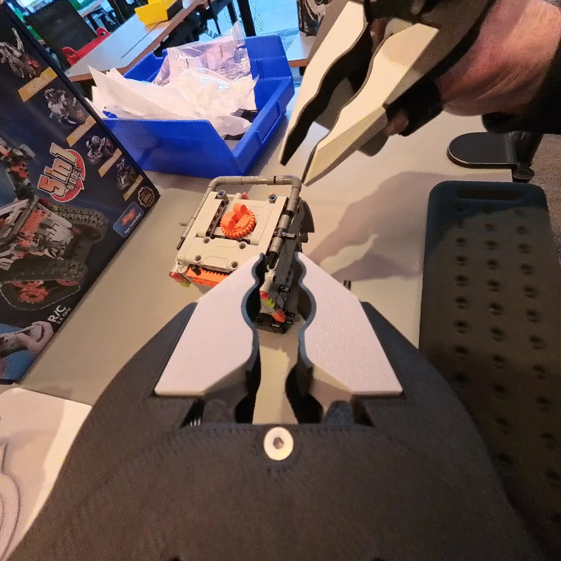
| depth of point (458, 98) (mm) | 166 |
| point (554, 486) / point (344, 371) distance (mm) | 192 |
| point (70, 39) vs point (344, 371) depth delta (mm) | 2014 |
| point (554, 486) distance to camera (mm) | 142 |
| point (297, 56) vs point (188, 185) nearer | point (188, 185) |
